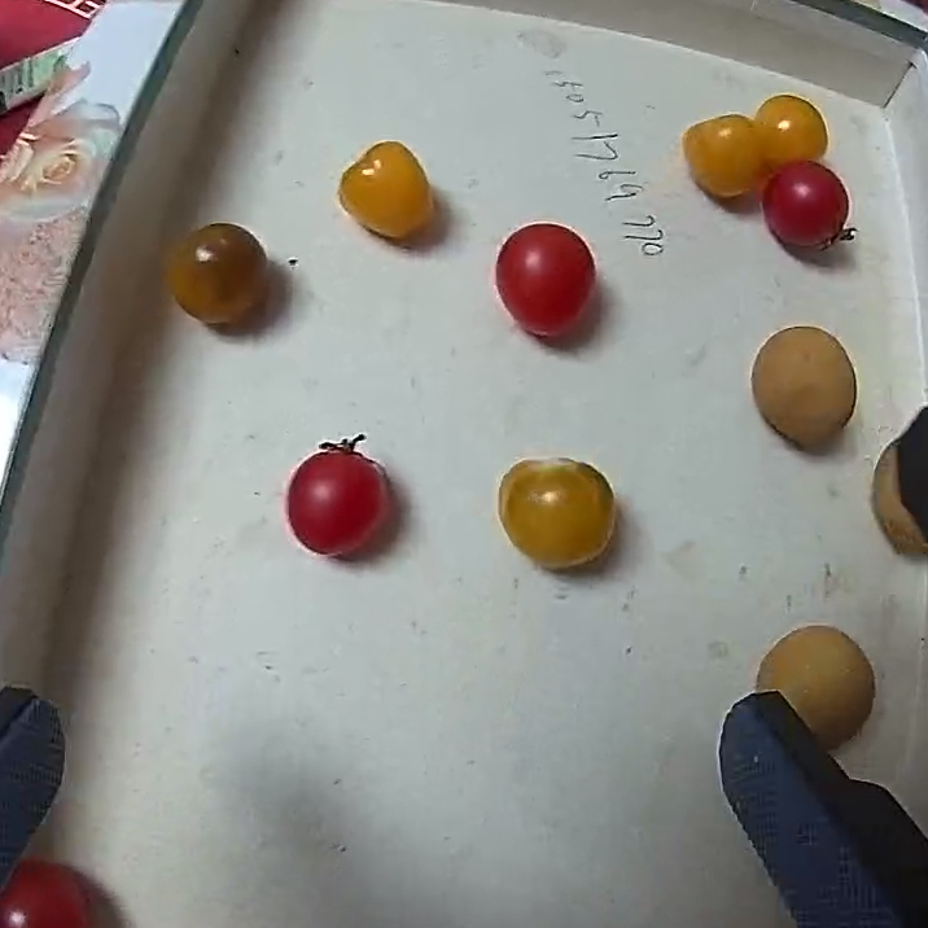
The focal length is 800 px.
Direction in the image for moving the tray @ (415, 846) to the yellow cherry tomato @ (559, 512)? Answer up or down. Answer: up
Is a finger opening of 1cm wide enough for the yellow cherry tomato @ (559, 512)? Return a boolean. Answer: false
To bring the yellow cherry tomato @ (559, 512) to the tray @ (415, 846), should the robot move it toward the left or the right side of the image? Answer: left
